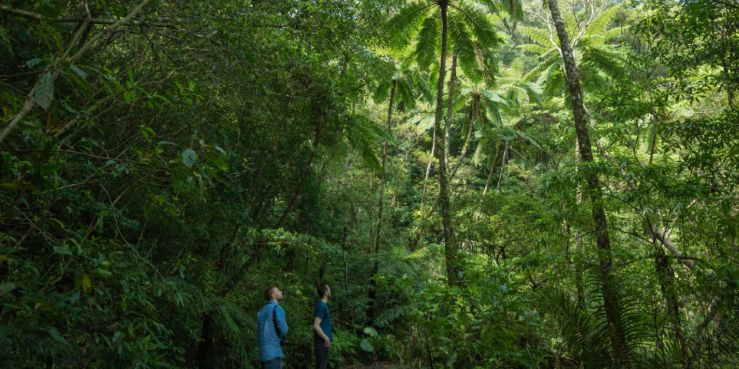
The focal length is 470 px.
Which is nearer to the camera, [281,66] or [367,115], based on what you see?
[281,66]

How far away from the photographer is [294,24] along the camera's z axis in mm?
5625

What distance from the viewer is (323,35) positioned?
19.8 feet

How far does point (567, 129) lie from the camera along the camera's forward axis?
37.2 ft

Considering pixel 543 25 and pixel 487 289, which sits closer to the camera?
pixel 487 289

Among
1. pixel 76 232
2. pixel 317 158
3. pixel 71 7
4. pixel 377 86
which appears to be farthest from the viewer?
pixel 377 86

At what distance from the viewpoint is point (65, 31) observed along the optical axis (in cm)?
451

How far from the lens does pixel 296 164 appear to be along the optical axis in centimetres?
984

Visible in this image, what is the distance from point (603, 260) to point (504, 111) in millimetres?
16374

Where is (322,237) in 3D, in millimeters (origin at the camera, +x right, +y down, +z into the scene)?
(-1148, 1301, 11431)

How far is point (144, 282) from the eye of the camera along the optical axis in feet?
11.4

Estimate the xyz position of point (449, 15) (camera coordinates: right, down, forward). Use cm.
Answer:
(223, -472, 1345)

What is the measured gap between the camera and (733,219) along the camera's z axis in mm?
3864

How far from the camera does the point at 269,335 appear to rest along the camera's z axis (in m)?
5.31

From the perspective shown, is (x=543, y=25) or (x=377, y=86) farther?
(x=543, y=25)

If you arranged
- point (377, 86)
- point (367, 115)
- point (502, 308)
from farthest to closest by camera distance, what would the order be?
point (367, 115) → point (377, 86) → point (502, 308)

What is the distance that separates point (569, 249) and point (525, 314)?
1.97m

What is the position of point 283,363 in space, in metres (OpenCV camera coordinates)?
(-1.74, 3.63, 9.42)

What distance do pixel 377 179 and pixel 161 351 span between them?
536 inches

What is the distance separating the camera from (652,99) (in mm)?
8030

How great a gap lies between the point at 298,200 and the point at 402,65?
7.04 meters

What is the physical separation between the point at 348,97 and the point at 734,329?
577 cm

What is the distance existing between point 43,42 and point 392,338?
24.5 feet
